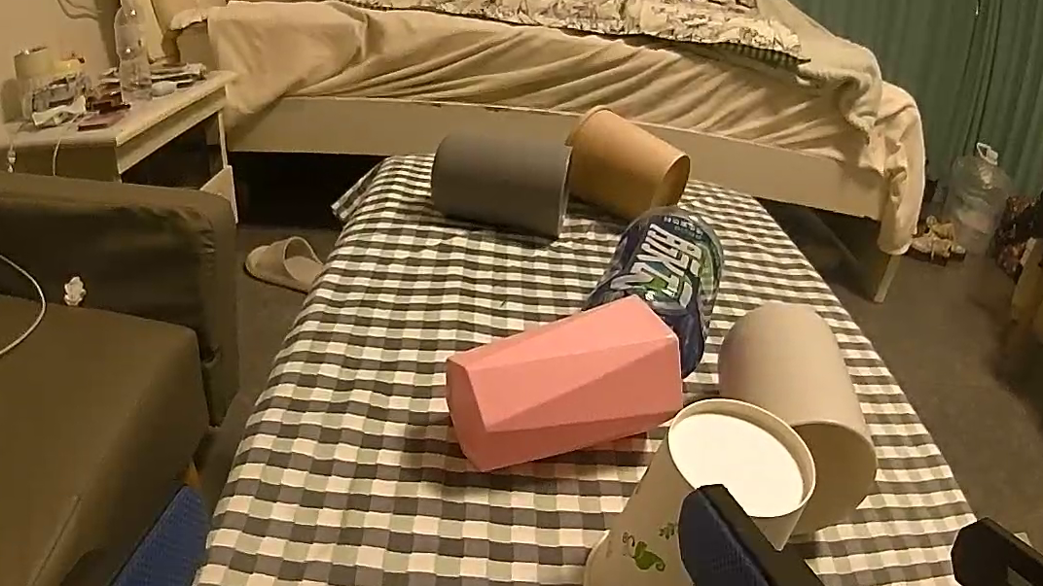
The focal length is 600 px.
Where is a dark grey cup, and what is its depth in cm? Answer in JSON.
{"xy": [503, 186], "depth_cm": 42.5}
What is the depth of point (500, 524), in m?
0.236
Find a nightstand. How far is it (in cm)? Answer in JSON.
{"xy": [114, 132], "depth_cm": 82.5}
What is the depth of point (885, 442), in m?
0.272
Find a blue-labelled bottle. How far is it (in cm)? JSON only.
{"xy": [664, 268], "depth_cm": 28.8}
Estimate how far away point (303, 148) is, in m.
1.342
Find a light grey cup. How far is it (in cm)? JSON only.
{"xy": [795, 395], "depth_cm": 21.0}
